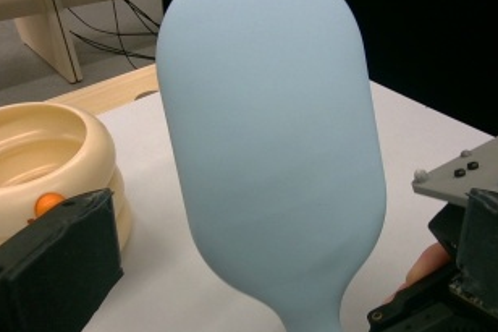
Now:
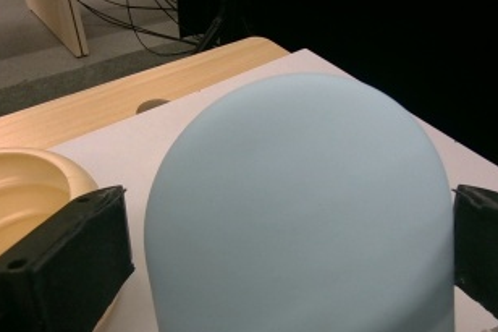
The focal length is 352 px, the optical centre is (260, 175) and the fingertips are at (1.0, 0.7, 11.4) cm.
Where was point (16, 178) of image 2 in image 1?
[42, 132]
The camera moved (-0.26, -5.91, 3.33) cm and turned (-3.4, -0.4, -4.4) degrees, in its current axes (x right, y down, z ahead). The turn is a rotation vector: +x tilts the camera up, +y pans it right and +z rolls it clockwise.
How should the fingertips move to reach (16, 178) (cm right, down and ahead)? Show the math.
Match in image 1: (42, 132)
Lens distortion: small
With the camera's turn undone = (42, 132) rotated by (3.4, 0.4, 4.4) degrees = (48, 94)
Disparity in y = 94 − 178 = -84 px
Pixels from centre = 94 − 175 = -81 px
Depth = (focal length × move down − pixels from centre × move ahead) / disparity = (352 × (-5.91) − (-81) × 3.33) / (-84) = (-2080.32 − (-269.73)) / (-84) = -1810.59 / (-84) = 21.6 cm
Right of the camera = (x − centre x) × depth / focal length = (16 − 260) × 21.6 / 352 = -15.0 cm
Down from the camera = (y − centre y) × depth / focal length = (178 − 175) × 21.6 / 352 = 0.2 cm
From the fingertips = (right, down, depth) − fingertips = (-15.0, 0.2, 21.6) − (1.0, 0.7, 11.4) = (-16.0, -0.5, 10.2) cm
Would the fingertips close on that exact spot? no
